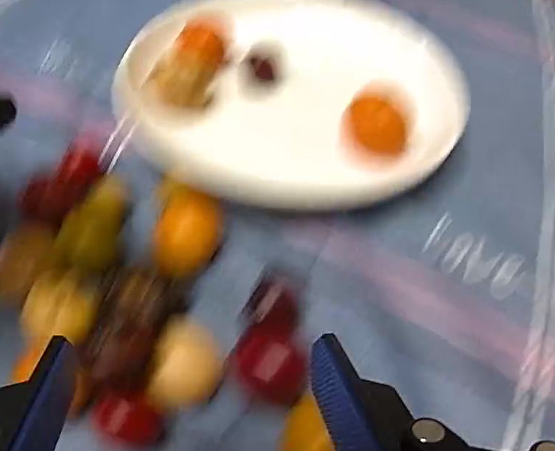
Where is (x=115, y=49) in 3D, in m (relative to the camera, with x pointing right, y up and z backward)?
(-0.141, 0.161, -0.364)

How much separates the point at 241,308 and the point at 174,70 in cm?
16.8

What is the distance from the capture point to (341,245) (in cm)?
25.8

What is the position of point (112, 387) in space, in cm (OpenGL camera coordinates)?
(-7.0, -7.1, -17.7)

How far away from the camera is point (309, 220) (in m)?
0.267

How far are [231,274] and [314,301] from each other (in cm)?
4.9

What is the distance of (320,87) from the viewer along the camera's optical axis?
0.338 m

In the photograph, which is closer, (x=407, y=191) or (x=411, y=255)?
(x=411, y=255)

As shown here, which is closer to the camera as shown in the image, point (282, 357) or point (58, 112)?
point (282, 357)

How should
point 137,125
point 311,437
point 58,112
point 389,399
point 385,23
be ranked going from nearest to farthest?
point 389,399, point 311,437, point 137,125, point 58,112, point 385,23

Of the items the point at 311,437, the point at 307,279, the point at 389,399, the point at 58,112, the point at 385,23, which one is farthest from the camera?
the point at 385,23

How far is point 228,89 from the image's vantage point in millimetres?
331

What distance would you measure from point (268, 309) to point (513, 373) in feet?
0.467

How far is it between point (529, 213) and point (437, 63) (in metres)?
0.137

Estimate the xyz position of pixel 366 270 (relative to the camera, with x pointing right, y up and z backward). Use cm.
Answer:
(5.1, -2.5, -24.9)

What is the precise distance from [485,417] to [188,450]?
0.497ft

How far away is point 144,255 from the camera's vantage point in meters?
0.250

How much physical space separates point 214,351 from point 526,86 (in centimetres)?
35.2

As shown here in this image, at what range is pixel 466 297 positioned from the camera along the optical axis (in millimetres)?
242

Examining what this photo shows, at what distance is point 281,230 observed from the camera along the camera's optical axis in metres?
0.263

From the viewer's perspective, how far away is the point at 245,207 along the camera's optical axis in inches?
10.64

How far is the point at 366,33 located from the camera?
1.200 ft

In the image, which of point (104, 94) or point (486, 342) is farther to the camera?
point (104, 94)
